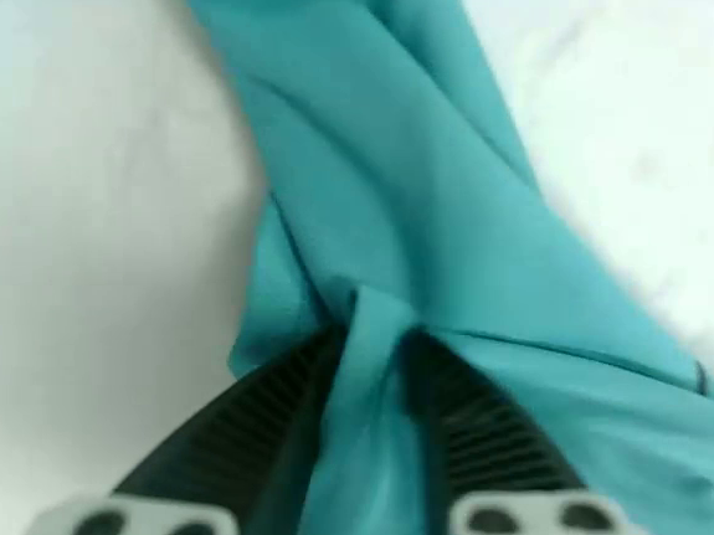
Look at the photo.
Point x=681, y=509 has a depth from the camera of 12.9 centimeters.
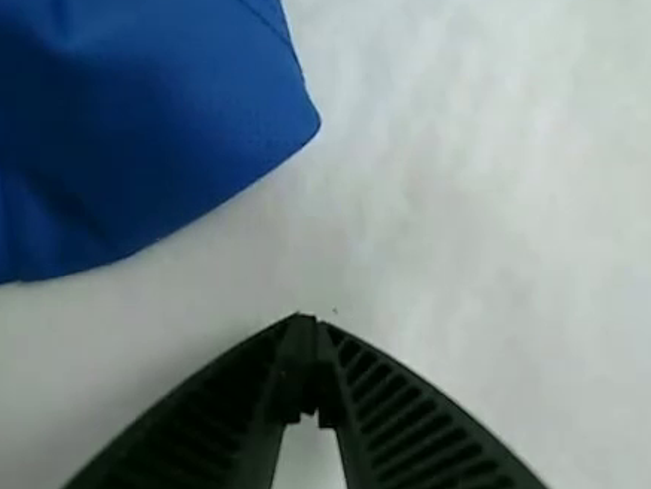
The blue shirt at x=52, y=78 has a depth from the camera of 11.2 centimeters.
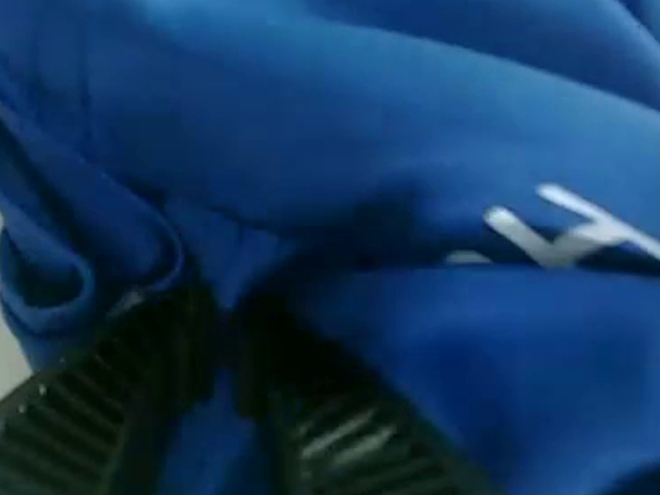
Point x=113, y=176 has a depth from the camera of 12.1 centimeters.
